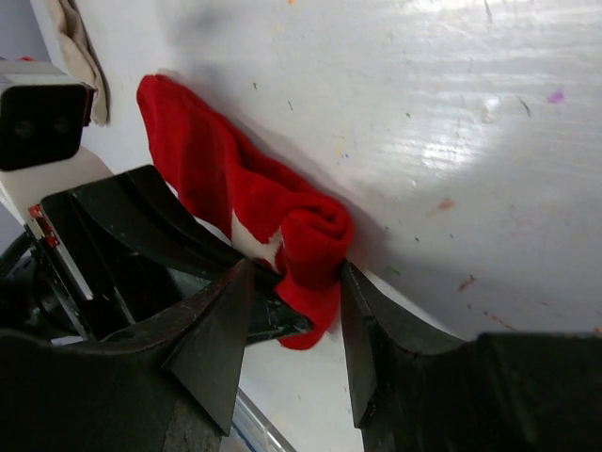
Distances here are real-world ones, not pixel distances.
Between pixel (99,51) and pixel (505,156), the distance is 36.4 cm.
Pixel (513,167) lies at roughly 9.7 cm from the camera.
Seen from the camera, of pixel (261,42) and pixel (587,273) the further one is pixel (261,42).
The range offset of pixel (99,51) beyond pixel (505,156) is 23.4 cm.
From the lens, pixel (536,287) is about 10.3 cm away.
